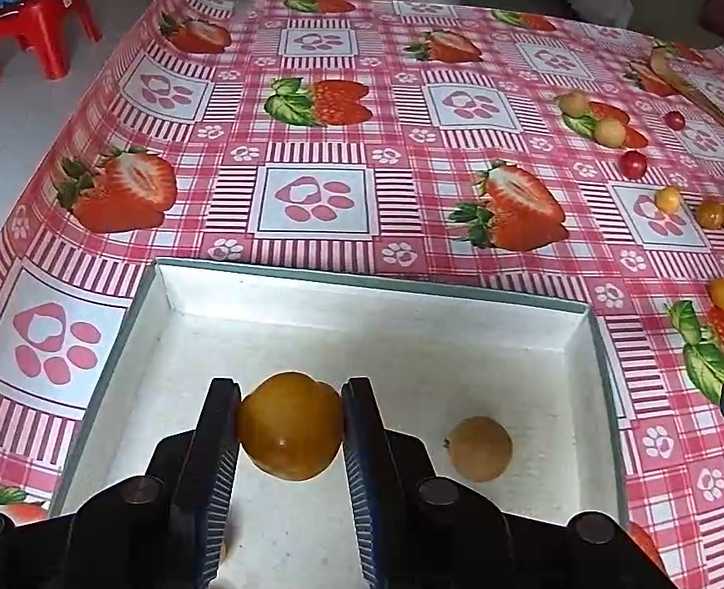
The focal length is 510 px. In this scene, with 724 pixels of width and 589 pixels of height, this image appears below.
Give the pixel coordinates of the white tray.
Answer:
[370, 313]

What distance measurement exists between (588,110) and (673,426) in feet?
0.933

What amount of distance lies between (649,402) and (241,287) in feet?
0.716

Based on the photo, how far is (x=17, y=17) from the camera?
1.305 metres

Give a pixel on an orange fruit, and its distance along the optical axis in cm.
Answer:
(289,425), 11.0 cm

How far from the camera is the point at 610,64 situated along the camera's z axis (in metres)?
0.505

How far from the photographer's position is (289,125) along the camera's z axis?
36.9 centimetres

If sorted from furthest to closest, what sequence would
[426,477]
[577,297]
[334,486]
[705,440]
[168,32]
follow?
[168,32] → [577,297] → [705,440] → [334,486] → [426,477]

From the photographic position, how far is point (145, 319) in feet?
0.727

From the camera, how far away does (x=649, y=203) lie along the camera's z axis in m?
0.345

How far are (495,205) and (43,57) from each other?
1815mm

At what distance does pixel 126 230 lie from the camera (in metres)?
0.281

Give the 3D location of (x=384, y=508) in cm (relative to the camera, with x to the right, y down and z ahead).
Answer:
(0.5, 3.6, 8.2)

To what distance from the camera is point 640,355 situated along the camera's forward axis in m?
0.257

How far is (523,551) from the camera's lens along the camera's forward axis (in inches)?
2.89

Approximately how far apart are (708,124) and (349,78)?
395 millimetres

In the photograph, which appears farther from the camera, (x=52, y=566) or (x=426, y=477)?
(x=426, y=477)

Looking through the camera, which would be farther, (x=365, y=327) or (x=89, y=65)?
(x=89, y=65)

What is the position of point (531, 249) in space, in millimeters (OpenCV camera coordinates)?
(103, -26, 300)
